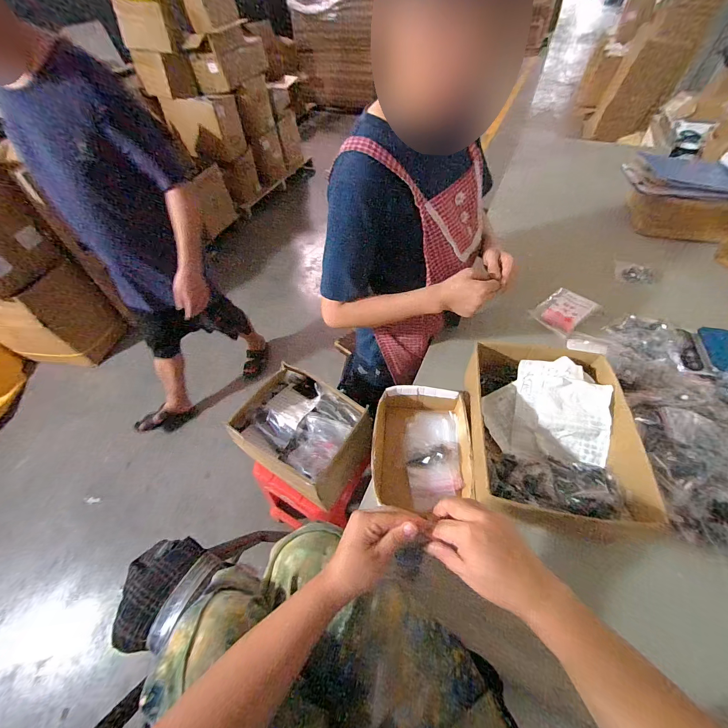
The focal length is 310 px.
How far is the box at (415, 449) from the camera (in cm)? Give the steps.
Endpoints: (422, 385), (422, 514)
True size ≈ 24.9 cm
Size in the image = 514 − 385 = 129 px
Depth = focal length × true size / size in the image = 310 × 24.9 / 129 = 59.8 cm
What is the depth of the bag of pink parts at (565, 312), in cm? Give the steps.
Endpoints: (530, 314), (600, 306)
True size ≈ 18.3 cm
Size in the image = √((600 − 530)² + (314 − 306)²) = 70 px
Depth = focal length × true size / size in the image = 310 × 18.3 / 70 = 81.0 cm
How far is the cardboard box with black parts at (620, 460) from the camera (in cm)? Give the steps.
Endpoints: (473, 482), (657, 482)
True size ≈ 33.6 cm
Size in the image = 657 − 473 = 184 px
Depth = focal length × true size / size in the image = 310 × 33.6 / 184 = 56.6 cm
